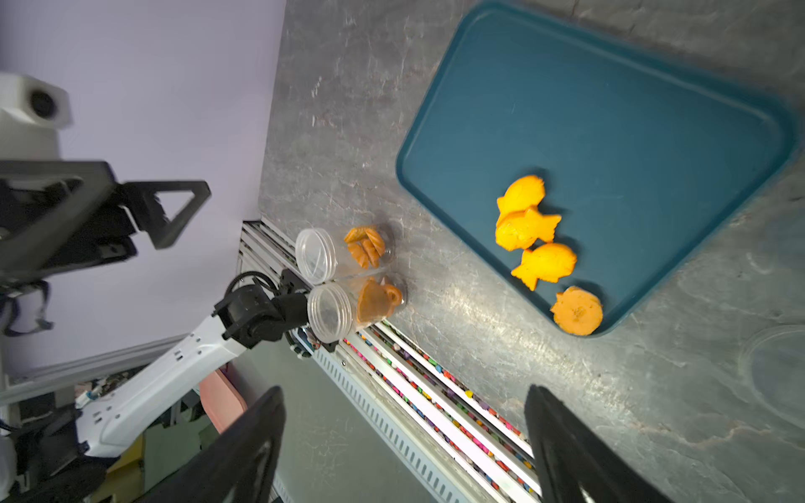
lateral/vertical alignment correction for the blue tray seen at [652, 143]
(in mm) A rough figure will do.
Right by 210 millimetres, up by 52 millimetres

The blue tray seen at [652, 143]: how far in front of the fingers, along the direction the hand points, in mm? A rough figure will do.
Approximately 190 millimetres

